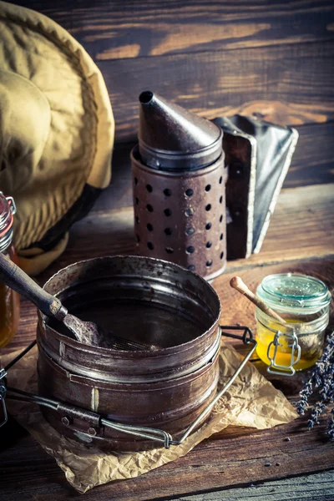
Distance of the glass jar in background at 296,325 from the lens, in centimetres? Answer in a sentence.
The distance between the lens and the glass jar in background at 296,325 is 114.6 cm.
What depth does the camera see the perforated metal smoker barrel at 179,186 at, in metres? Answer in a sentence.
From the lens, the perforated metal smoker barrel at 179,186 is about 1.219 m away.
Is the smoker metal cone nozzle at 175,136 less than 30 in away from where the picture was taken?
no
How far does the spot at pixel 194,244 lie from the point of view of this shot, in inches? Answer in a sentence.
The distance from the camera to the spot at pixel 194,244 is 49.3 in.
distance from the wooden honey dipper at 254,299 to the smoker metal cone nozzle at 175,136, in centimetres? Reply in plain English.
Straight-line distance, the wooden honey dipper at 254,299 to the smoker metal cone nozzle at 175,136: 20.8 cm.
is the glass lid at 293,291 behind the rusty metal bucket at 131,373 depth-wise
yes
